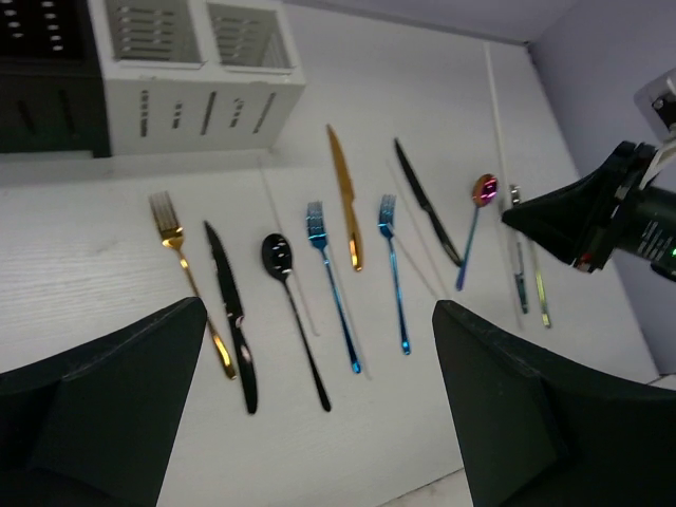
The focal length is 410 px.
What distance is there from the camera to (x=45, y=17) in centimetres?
36.5

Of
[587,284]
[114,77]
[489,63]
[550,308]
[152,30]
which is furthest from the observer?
[489,63]

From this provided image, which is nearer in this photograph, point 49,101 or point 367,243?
point 49,101

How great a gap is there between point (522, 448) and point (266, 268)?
408 millimetres

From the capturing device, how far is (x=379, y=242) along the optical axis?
0.555 meters

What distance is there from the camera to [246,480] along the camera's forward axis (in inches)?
15.93

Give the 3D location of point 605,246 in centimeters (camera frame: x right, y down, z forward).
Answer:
(22.0, -1.1, 33.0)

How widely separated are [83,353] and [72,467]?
25mm

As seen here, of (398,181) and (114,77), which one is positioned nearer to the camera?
(114,77)

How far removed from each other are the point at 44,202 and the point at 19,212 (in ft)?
0.076

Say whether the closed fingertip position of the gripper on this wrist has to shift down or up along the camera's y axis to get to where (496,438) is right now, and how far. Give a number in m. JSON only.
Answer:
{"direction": "down", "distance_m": 0.023}

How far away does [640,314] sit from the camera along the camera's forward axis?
0.769 m

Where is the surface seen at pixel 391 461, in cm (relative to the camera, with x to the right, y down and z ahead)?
(6.6, 23.1, 47.1)

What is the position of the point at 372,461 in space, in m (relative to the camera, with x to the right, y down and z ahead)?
(0.043, 0.227, 0.462)

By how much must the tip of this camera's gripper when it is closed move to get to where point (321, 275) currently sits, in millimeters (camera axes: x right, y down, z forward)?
(-10, 2, 355)

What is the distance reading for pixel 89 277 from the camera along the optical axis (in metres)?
0.401

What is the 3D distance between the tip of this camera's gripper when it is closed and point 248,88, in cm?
32.0

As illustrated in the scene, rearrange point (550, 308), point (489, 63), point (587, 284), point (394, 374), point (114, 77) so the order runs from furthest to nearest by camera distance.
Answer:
point (489, 63)
point (587, 284)
point (550, 308)
point (394, 374)
point (114, 77)

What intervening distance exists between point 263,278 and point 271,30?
27.0 cm

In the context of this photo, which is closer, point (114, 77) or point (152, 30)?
point (114, 77)

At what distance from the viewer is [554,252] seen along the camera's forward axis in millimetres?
377

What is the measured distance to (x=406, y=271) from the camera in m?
0.558

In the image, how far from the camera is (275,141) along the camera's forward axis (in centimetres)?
51.7

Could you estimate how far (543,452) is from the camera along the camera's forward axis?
0.234 feet

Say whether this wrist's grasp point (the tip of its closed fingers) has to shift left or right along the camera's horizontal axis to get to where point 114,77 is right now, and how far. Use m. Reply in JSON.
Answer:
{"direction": "left", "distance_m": 0.175}

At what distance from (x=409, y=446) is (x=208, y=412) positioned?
0.237 meters

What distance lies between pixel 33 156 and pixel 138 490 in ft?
1.419
